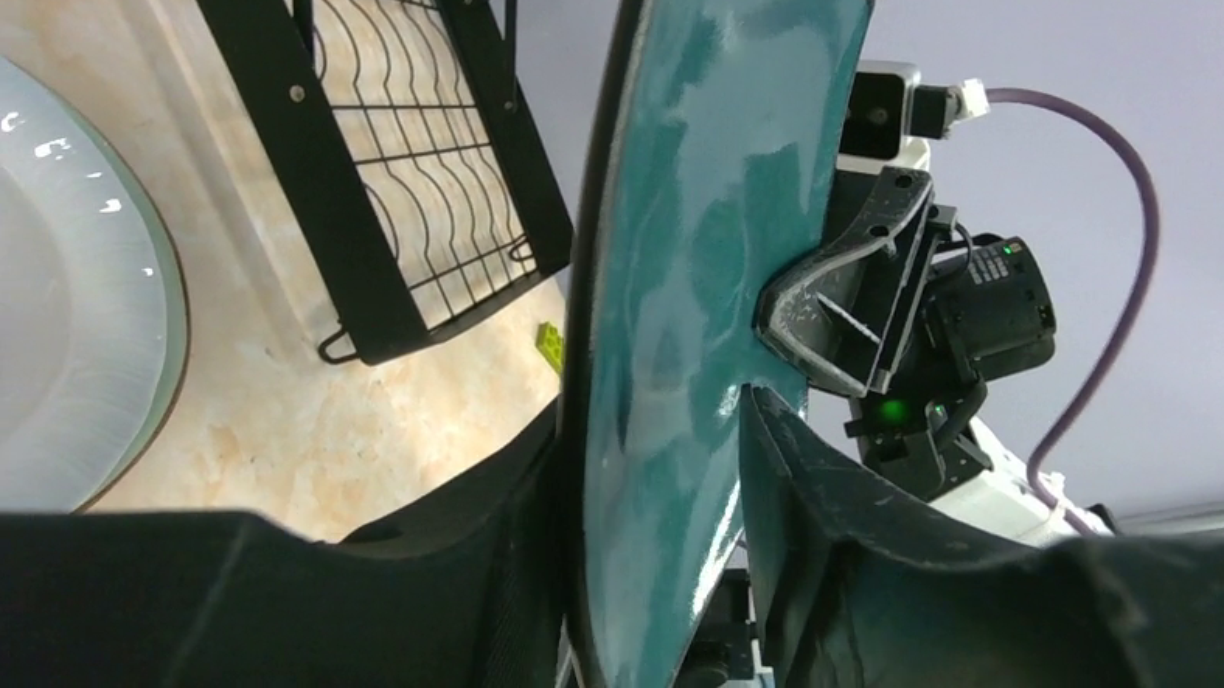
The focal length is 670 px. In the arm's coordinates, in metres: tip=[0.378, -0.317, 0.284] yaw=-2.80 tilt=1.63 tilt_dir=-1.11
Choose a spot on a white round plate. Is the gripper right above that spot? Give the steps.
White round plate: pixel (92, 291)
Spot straight below the gripper: (668, 402)
Gap right in the picture ~ -0.055 m
Gap up in the picture ~ 0.085 m
Picture right, in the arm's axes = (cos(yaw), sin(yaw)) = (cos(-2.80), sin(-2.80)) = (-0.942, -0.335)
Picture up, in the arm's axes = (-sin(yaw), cos(yaw)) = (0.335, -0.942)
Move = gap right * picture right + gap up * picture up = -0.055 * (-0.942, -0.335) + 0.085 * (0.335, -0.942) = (0.080, -0.062) m
New position = tip + move = (0.378, -0.317) + (0.080, -0.062) = (0.458, -0.379) m
Length of the move = sqrt(0.080**2 + (-0.062)**2) = 0.101 m
Lined up (within 0.02 m)? 0.101 >= 0.02, so no
